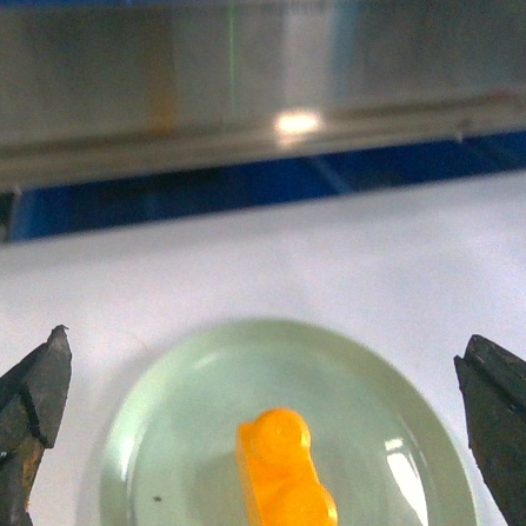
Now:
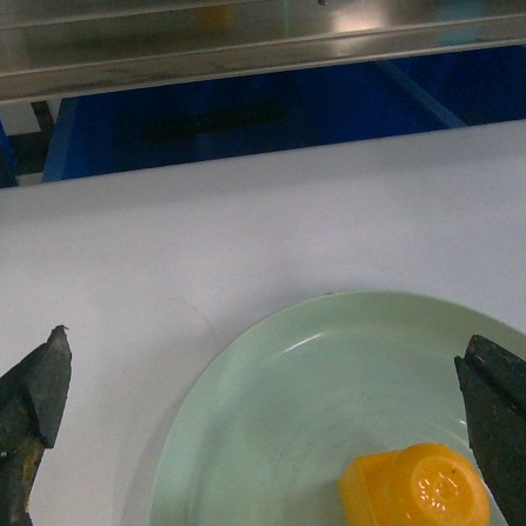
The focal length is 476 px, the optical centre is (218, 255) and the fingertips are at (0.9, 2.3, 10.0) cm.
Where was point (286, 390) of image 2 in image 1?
[201, 392]
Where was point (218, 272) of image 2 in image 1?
[157, 308]
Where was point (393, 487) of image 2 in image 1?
[255, 436]
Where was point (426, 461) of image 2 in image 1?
[274, 417]
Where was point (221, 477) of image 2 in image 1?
[152, 455]
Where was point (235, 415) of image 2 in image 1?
[163, 412]
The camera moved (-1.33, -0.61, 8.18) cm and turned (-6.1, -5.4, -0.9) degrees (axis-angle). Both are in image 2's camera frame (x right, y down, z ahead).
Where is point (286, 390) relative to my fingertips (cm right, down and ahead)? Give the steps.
Match in image 1: (201, 392)
Lens distortion: small
With the camera's turn undone = (201, 392) rotated by (6.1, 5.4, 0.9) degrees = (244, 339)
Parallax in y = 339 - 390 = -51 px
Pixels from centre = 339 - 255 = 84 px
Depth = (focal length * move down - pixels from centre * move ahead) / parallax = (476 * (-0.61) - 84 * 8.18) / (-51) = (-290.36 - 687.12) / (-51) = -977.48 / (-51) = 19.2 cm
Right of the camera = (x - centre x) * depth / focal length = (286 - 218) * 19.2 / 476 = 2.7 cm
Down from the camera = (y - centre y) * depth / focal length = (390 - 255) * 19.2 / 476 = 5.4 cm
From the fingertips = (right, down, depth) - fingertips = (2.7, 5.4, 19.2) - (0.9, 2.3, 10.0) = (1.8, 3.1, 9.2) cm
Is that point where the fingertips would close? no
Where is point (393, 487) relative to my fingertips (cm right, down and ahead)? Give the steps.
Match in image 1: (255, 436)
Lens distortion: small
With the camera's turn undone = (255, 436) rotated by (6.1, 5.4, 0.9) degrees = (296, 383)
Parallax in y = 383 - 487 = -104 px
Pixels from centre = 383 - 255 = 128 px
Depth = (focal length * move down - pixels from centre * move ahead) / parallax = (476 * (-0.61) - 128 * 8.18) / (-104) = (-290.36 - 1047.04) / (-104) = -1337.4 / (-104) = 12.9 cm
Right of the camera = (x - centre x) * depth / focal length = (393 - 218) * 12.9 / 476 = 4.7 cm
Down from the camera = (y - centre y) * depth / focal length = (487 - 255) * 12.9 / 476 = 6.3 cm
From the fingertips = (right, down, depth) - fingertips = (4.7, 6.3, 12.9) - (0.9, 2.3, 10.0) = (3.8, 4.0, 2.9) cm
Is that point where the fingertips would close? no
